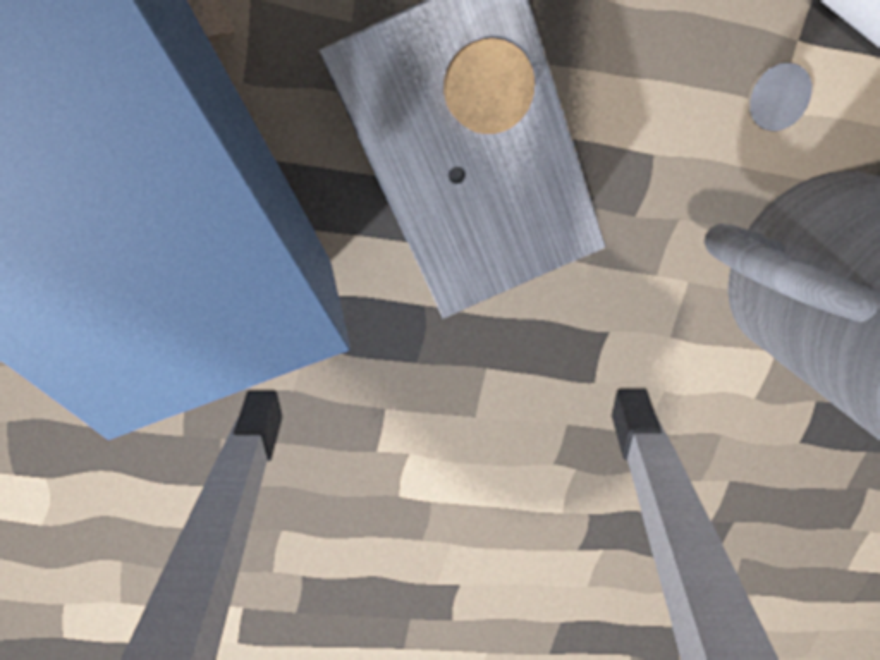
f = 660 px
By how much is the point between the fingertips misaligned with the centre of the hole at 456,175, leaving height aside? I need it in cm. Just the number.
4.4

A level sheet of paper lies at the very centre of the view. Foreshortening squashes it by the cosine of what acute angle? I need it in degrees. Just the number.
26

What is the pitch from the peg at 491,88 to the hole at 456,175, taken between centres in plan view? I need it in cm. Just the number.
2.5

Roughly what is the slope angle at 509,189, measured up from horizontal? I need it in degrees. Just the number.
0

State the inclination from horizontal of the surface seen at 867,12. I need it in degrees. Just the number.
83

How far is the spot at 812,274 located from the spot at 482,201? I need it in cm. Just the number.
9.1

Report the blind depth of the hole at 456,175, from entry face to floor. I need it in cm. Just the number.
0.6

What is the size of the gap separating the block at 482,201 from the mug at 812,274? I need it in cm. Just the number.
3.0

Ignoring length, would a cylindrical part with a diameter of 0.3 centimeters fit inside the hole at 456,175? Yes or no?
Yes

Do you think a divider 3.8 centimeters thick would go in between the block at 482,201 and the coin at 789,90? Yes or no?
Yes

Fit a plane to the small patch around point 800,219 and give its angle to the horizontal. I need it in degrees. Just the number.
90

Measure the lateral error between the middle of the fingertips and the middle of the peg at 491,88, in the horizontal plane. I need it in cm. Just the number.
7.0

